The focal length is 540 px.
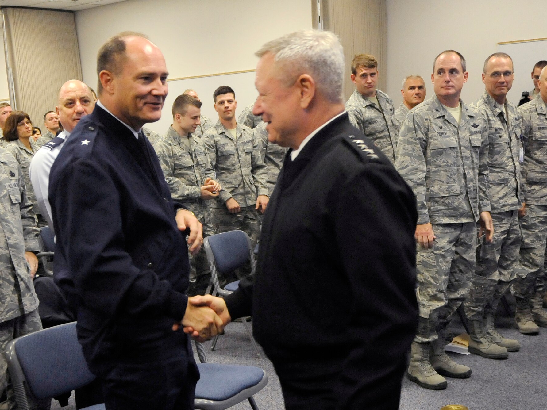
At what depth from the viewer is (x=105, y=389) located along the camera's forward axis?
1532 mm

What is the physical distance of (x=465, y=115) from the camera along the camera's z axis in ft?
10.7

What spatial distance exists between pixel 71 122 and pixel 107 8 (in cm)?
670

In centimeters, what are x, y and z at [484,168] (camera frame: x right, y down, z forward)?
(135, -23, 348)

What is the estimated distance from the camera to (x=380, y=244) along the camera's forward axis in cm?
106

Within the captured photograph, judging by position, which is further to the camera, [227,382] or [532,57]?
[532,57]

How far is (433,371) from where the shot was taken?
320cm

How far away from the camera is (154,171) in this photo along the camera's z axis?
65.7 inches

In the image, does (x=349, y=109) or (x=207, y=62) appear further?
(x=207, y=62)

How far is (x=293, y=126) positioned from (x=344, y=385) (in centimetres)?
58

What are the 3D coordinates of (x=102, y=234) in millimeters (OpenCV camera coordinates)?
(-433, 74, 1365)

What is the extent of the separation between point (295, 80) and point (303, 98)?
1.8 inches

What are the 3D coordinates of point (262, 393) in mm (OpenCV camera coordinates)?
(-66, 1093, 3128)

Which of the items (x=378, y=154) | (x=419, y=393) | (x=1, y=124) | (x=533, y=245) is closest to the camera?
(x=378, y=154)

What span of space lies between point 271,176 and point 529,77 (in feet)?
10.9

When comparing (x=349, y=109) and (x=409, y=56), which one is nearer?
(x=349, y=109)

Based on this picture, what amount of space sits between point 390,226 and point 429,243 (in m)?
2.07

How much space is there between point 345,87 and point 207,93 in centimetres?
244

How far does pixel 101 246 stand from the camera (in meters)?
1.35

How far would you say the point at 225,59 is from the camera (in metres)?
7.66

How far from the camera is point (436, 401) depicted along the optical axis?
2.97 meters

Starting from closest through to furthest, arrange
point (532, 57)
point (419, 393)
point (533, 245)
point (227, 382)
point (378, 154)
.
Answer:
point (378, 154) < point (227, 382) < point (419, 393) < point (533, 245) < point (532, 57)

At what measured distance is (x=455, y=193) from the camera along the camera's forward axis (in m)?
3.13
